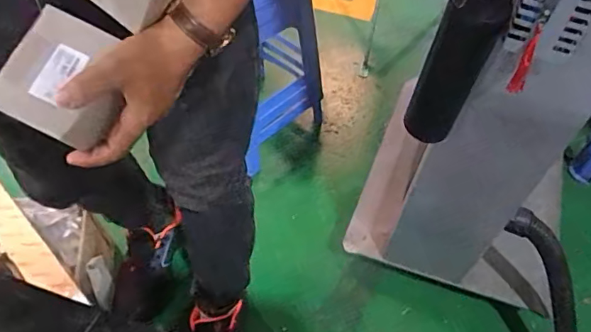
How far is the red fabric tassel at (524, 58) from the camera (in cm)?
52.7
